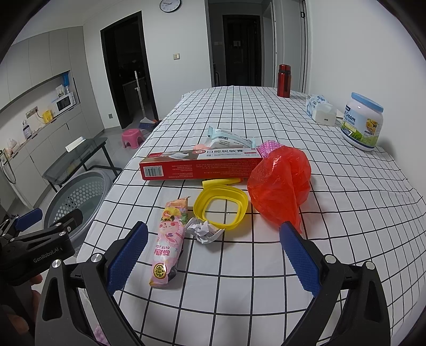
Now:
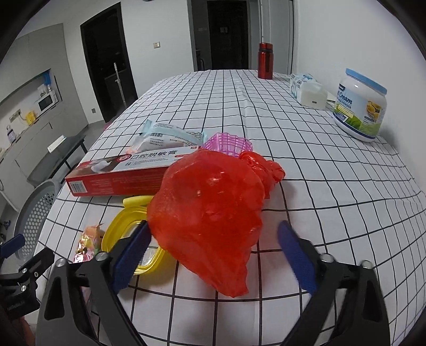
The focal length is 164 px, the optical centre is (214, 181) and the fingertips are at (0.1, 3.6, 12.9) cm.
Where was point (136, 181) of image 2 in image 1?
[217, 168]
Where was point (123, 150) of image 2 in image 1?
[189, 147]
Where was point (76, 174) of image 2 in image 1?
[153, 160]
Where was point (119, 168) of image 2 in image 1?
[203, 157]
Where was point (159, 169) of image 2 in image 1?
[237, 160]
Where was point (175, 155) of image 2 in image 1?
[244, 152]
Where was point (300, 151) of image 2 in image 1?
[317, 156]
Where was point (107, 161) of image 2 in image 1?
[183, 153]
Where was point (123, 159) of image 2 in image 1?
[200, 152]
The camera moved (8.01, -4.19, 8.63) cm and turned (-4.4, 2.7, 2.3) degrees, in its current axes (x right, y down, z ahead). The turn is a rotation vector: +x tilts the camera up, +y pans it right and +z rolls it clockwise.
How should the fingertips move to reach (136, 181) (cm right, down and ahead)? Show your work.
Same point in image 1: (217, 168)
Lens distortion: too large to triangulate
Estimated depth ≈ 17.4 cm
Right of the camera ≈ -9.0 cm
Down from the camera ≈ 0.0 cm
Offset = (right, down, depth) - fingertips = (-9.0, 0.0, 17.4) - (0.1, 3.6, 12.9) = (-9.1, -3.6, 4.5) cm
Between the fingers? no
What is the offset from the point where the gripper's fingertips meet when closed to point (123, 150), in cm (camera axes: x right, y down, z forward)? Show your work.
Same point in image 1: (189, 147)
Lens distortion: too large to triangulate
Estimated depth ≈ 28.0 cm
Right of the camera ≈ -17.7 cm
Down from the camera ≈ -6.1 cm
Offset = (right, down, depth) - fingertips = (-17.7, -6.1, 28.0) - (0.1, 3.6, 12.9) = (-17.8, -9.7, 15.1) cm
Between the fingers? no
